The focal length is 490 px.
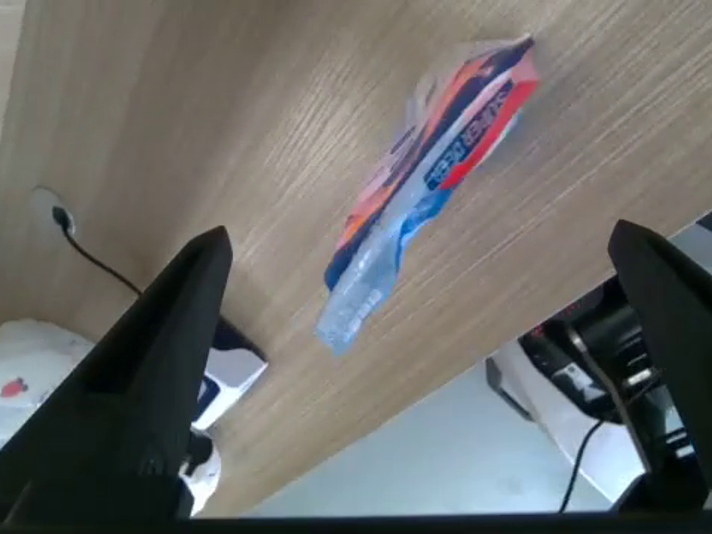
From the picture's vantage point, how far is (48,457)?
0.221 feet

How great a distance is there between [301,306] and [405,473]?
4.491ft

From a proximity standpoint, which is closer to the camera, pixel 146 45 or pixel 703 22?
pixel 703 22

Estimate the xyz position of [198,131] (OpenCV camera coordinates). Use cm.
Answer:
(-12.7, -11.0, 39.6)

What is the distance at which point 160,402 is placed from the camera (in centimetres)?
8.4

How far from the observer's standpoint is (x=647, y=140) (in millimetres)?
270

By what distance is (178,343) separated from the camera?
0.09m

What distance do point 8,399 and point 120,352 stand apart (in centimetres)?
59.8

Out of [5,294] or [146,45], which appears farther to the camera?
[5,294]

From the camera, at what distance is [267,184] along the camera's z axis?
1.274ft

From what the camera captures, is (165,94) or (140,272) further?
(140,272)

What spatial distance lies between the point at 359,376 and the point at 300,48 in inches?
10.78

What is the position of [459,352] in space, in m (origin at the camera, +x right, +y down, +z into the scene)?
(0.083, 0.068, 0.385)

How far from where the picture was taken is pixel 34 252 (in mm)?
570

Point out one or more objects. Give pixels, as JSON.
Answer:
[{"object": "pouch", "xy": [427, 163]}]

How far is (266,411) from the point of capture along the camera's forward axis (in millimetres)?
517

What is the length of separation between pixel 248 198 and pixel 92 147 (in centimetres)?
17.0

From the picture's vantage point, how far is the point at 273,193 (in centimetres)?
39.0
